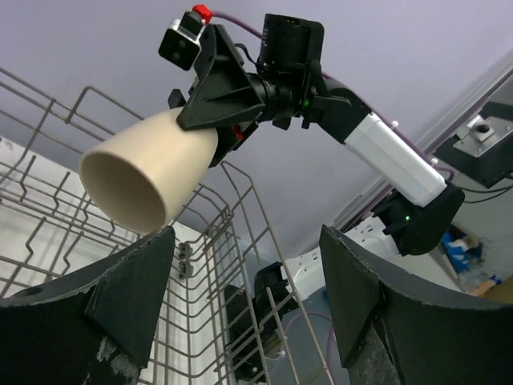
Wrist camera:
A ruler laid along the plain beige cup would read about 117mm.
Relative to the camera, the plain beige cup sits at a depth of 216mm.
